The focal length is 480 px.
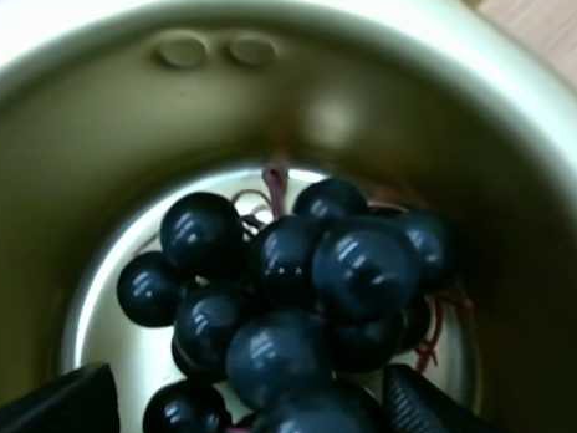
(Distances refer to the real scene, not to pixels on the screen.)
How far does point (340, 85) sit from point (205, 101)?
0.114 ft

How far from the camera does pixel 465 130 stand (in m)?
0.093

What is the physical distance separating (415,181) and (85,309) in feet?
0.350

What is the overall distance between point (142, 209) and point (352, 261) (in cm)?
8.3

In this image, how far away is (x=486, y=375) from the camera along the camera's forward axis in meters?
0.130

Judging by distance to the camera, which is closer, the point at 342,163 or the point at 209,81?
the point at 209,81

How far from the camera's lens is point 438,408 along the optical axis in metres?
0.085

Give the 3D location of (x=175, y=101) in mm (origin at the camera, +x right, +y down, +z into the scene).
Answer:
(-27, -27, 119)

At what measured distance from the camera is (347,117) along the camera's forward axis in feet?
0.383

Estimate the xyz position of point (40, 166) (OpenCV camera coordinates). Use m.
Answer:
(-0.059, -0.012, 0.116)

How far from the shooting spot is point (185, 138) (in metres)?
0.135

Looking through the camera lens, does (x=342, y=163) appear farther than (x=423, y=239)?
Yes

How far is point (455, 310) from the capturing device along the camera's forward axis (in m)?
0.137

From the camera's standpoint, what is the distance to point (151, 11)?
3.63 inches

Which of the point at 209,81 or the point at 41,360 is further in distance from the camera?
the point at 41,360

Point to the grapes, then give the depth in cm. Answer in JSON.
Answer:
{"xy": [275, 347], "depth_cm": 9.2}

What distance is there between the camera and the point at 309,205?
0.389 ft

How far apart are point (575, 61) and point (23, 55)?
150 millimetres
